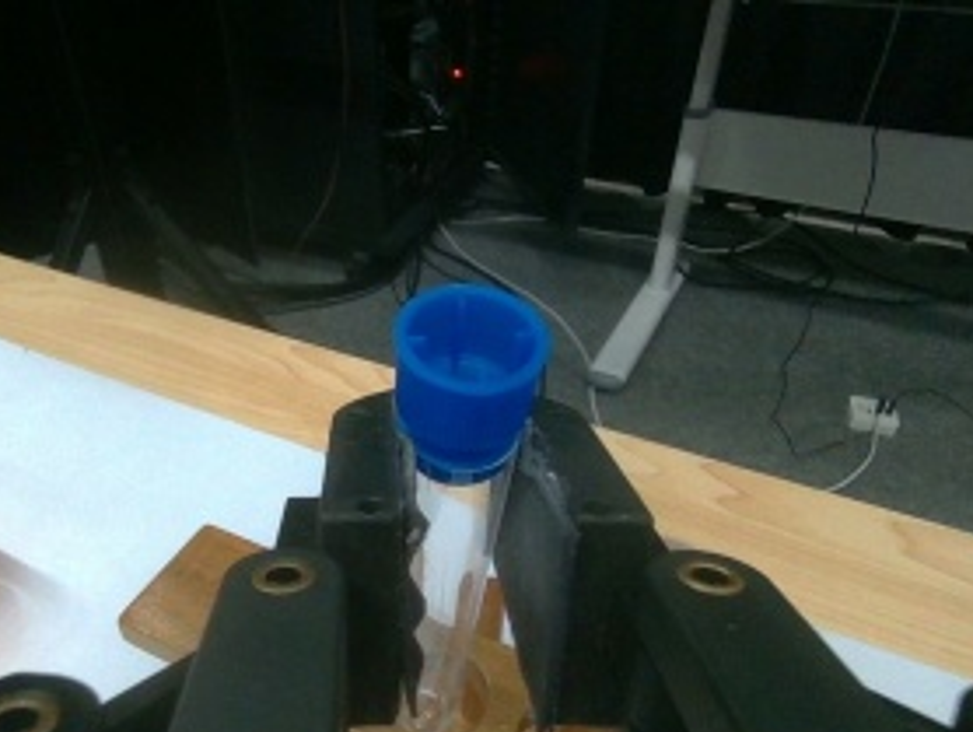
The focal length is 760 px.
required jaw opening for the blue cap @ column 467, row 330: 1.2 cm
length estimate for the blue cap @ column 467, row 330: 1.9 cm
